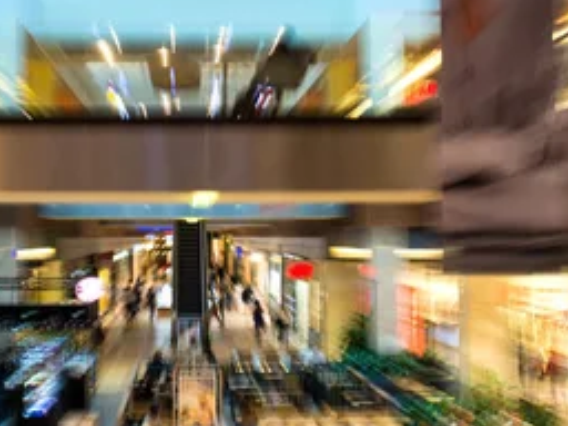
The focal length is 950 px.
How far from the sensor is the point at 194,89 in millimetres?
9558

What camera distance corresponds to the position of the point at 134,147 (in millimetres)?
9373

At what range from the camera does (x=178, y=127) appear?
30.7ft

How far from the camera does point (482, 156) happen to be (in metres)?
5.68

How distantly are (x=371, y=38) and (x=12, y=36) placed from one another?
12.9 ft

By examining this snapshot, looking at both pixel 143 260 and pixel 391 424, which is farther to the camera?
pixel 143 260

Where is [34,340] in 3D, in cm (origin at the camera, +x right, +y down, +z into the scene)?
(-476, 242, 1819)

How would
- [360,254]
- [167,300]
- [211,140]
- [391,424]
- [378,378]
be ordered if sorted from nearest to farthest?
[211,140], [391,424], [378,378], [360,254], [167,300]

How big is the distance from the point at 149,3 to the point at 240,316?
100ft

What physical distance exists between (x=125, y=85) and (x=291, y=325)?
70.2 ft

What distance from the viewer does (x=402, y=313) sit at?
18880mm

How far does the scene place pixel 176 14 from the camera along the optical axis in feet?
34.9

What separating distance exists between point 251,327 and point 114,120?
26.0m

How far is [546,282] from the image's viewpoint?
12.6m

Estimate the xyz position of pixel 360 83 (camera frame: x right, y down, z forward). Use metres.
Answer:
(0.78, -1.33, 9.69)

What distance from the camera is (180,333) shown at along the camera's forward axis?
2750 centimetres

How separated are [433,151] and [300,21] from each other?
2.34m

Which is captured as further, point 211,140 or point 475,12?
point 211,140

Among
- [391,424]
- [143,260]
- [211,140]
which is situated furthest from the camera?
[143,260]

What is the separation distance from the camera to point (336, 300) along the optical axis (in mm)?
21518

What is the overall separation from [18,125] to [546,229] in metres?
5.68

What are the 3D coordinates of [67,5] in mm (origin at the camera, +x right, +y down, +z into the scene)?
(-2551, -2443, 10970)
